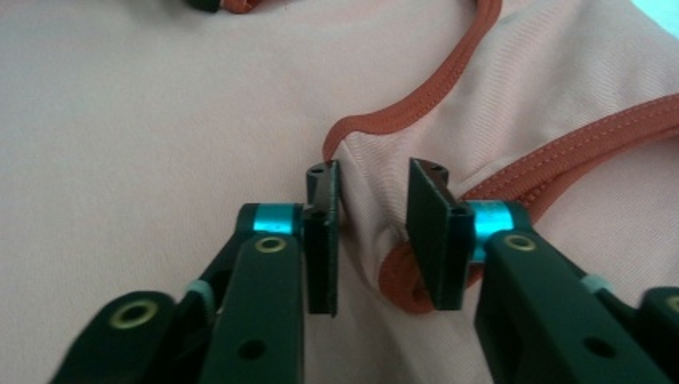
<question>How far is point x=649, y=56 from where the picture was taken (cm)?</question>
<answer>around 13.2 cm</answer>
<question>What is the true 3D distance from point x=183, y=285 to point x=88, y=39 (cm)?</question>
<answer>around 14.9 cm</answer>
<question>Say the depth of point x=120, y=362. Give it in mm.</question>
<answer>around 46 mm</answer>
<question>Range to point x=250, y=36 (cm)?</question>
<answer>around 16.5 cm</answer>
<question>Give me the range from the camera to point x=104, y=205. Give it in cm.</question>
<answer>around 12.4 cm</answer>
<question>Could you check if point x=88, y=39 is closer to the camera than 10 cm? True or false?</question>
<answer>false</answer>
